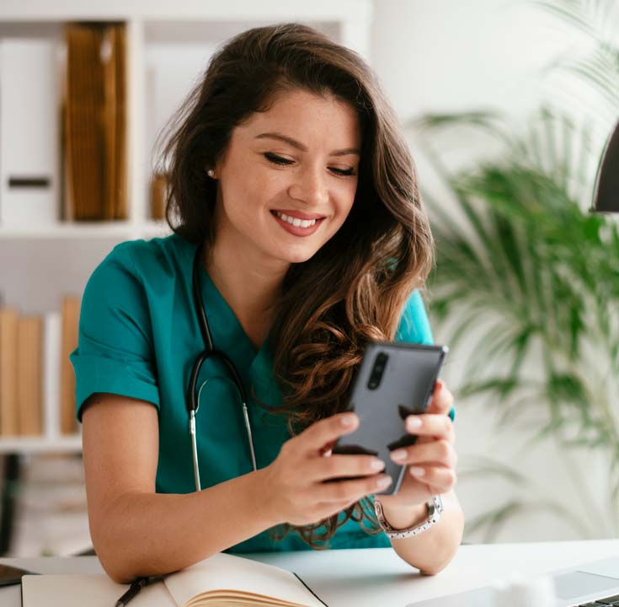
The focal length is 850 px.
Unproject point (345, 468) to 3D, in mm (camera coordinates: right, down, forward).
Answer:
(37, 169, 872)

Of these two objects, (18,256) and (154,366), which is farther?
(18,256)

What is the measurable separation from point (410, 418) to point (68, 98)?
1547mm

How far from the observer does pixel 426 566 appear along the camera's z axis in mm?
1114

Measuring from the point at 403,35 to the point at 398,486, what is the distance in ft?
6.39

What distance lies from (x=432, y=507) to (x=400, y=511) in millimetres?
46

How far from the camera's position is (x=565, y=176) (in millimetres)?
2459

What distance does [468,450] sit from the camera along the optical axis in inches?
105

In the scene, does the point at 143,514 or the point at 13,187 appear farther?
the point at 13,187

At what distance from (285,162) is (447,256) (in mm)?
1373

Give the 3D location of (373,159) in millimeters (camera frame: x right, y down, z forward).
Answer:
(95, -214, 1263)

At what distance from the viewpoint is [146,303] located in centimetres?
127

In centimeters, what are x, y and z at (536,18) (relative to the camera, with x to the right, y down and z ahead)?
(70, -88, 261)

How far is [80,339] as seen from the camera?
1.22 metres

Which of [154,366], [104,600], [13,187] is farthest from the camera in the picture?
[13,187]

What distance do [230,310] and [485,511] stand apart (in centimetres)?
165

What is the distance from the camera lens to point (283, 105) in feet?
3.97

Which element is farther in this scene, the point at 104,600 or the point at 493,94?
the point at 493,94

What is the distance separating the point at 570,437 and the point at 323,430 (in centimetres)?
198

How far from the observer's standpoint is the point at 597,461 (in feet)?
8.71

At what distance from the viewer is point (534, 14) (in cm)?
261

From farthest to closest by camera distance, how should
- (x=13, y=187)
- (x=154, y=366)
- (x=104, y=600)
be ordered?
(x=13, y=187), (x=154, y=366), (x=104, y=600)

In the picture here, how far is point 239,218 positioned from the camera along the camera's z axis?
4.17ft
